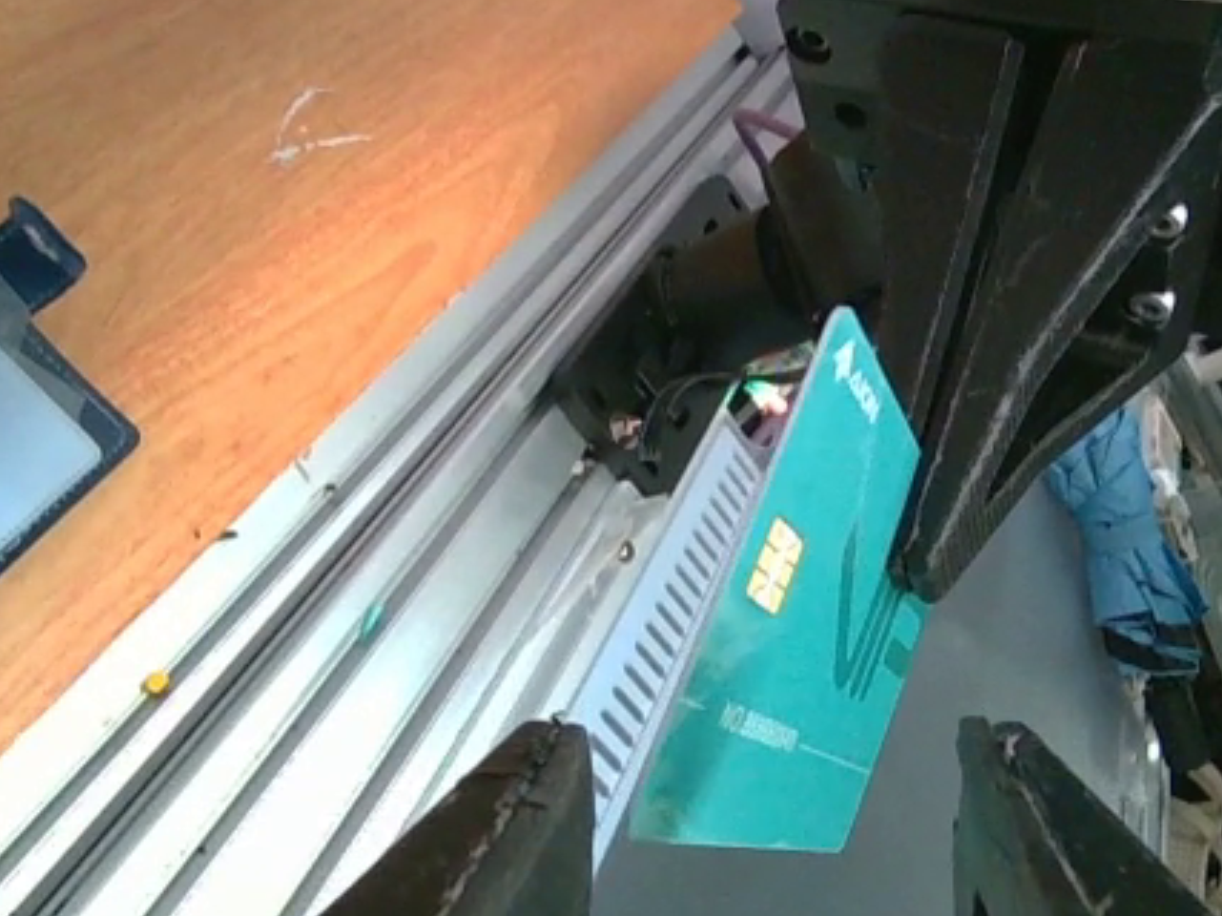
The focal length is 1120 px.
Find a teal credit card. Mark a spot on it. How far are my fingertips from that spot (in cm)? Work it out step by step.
Where the fingertips would meet: at (774, 777), depth ~ 9.5 cm
Teal credit card: at (765, 759), depth ~ 12.3 cm
Ahead = object depth - fingertip depth = 12.3 - 9.5 = 2.8 cm
Right of the fingertips ~ -0.1 cm
Down from the fingertips ~ 0.8 cm
Straight-line distance = sqrt(ahead**2 + right**2 + down**2) = sqrt(2.8**2 + (-0.1)**2 + 0.8**2) = 2.9 cm
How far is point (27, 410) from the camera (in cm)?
26.9
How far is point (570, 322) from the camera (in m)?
0.462
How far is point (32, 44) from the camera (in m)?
0.311
